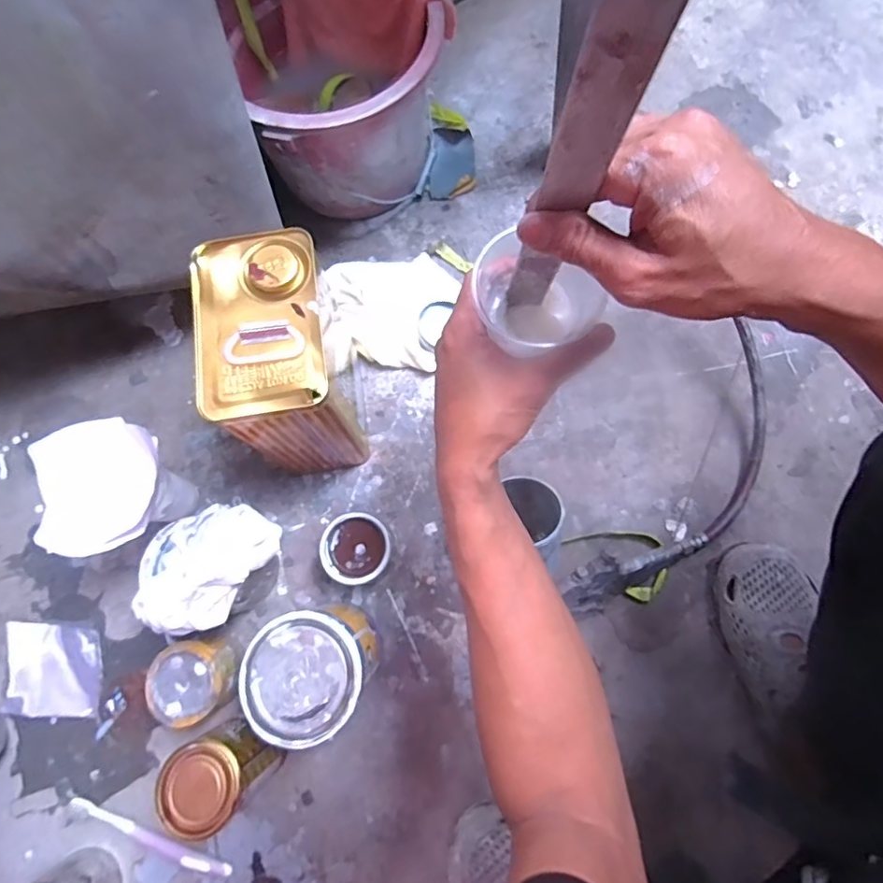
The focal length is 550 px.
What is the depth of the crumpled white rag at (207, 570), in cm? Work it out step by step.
Edges: (250, 506), (153, 631)
Real size across the view ~ 15.0 cm
Size in the image = sqrt((250 - 153)**2 + (631 - 506)**2) = 158 px
Depth = focal length * real size / size in the image = 550 * 15.0 / 158 = 52.2 cm
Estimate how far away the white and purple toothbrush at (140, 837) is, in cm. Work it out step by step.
Edges: (68, 804), (229, 876)
Real size across the view ~ 17.9 cm
Size in the image = sqrt((229 - 68)**2 + (876 - 804)**2) = 176 px
Depth = focal length * real size / size in the image = 550 * 17.9 / 176 = 55.9 cm
